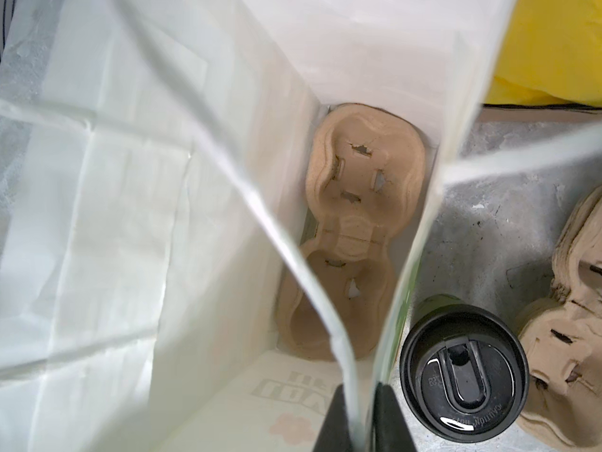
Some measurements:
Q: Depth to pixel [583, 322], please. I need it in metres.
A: 0.225
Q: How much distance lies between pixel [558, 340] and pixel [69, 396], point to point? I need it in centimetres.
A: 34.4
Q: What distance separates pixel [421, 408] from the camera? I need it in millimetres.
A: 206
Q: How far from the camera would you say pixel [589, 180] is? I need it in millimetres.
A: 268
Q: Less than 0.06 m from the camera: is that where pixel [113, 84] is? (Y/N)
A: N
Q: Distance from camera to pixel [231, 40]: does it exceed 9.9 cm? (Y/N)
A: Y
